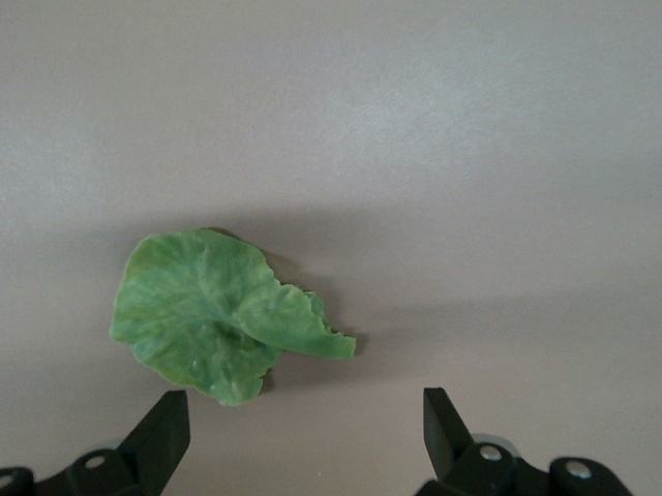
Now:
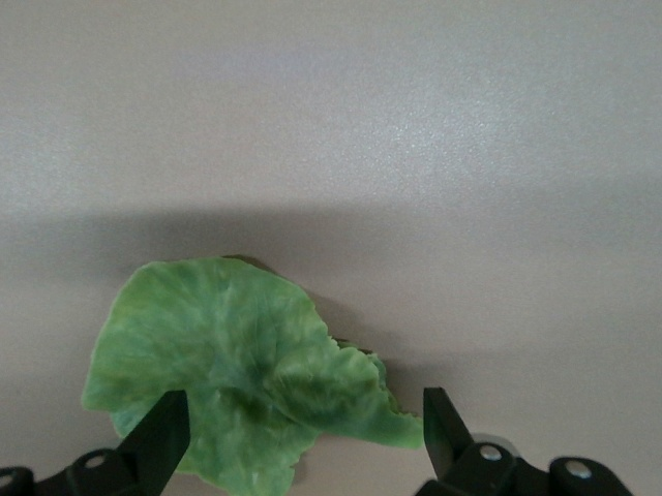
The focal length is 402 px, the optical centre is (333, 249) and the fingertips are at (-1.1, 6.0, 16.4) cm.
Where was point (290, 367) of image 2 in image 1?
[249, 302]
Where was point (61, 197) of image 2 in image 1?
[82, 192]
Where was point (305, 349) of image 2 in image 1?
[259, 289]
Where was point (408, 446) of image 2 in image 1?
[342, 357]
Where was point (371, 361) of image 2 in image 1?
[306, 294]
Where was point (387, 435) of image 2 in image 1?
[327, 350]
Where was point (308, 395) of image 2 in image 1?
[265, 322]
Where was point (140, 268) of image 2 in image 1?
[142, 239]
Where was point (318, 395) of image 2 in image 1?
[271, 321]
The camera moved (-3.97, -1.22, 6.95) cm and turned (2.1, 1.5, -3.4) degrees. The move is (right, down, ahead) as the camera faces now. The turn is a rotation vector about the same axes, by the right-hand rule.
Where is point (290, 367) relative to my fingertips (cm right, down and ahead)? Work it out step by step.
Same point in image 1: (249, 302)
Lens distortion: small
Without the rotation = (249, 302) rotated by (-2.1, -1.5, 3.4) degrees = (234, 312)
Parallax in x = 234 - 290 = -56 px
Pixels from centre = 234 - 333 = -99 px
Depth = (focal length * move right - pixels from centre * move ahead) / parallax = (402 * (-3.97) - (-99) * 6.95) / (-56) = (-1595.94 - (-688.05)) / (-56) = -907.89 / (-56) = 16.2 cm
Right of the camera = (x - centre x) * depth / focal length = (290 - 333) * 16.2 / 402 = -1.7 cm
Down from the camera = (y - centre y) * depth / focal length = (367 - 249) * 16.2 / 402 = 4.8 cm
From the fingertips = (right, down, depth) - fingertips = (-1.7, 4.8, 16.2) - (-1.1, 6.0, 16.4) = (-0.6, -1.2, -0.2) cm
Is that point where the fingertips would close? maybe
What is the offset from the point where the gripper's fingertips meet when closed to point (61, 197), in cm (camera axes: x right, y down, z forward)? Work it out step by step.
Same point in image 1: (82, 192)
Lens distortion: small, but there's too little parallax to triangulate reliably
Depth: about 16.8 cm
Right of the camera = (x - centre x) * depth / focal length = (61 - 333) * 16.8 / 402 = -11.4 cm
Down from the camera = (y - centre y) * depth / focal length = (197 - 249) * 16.8 / 402 = -2.2 cm
From the fingertips = (right, down, depth) - fingertips = (-11.4, -2.2, 16.8) - (-1.1, 6.0, 16.4) = (-10.3, -8.2, 0.4) cm
Is that point where the fingertips would close? no
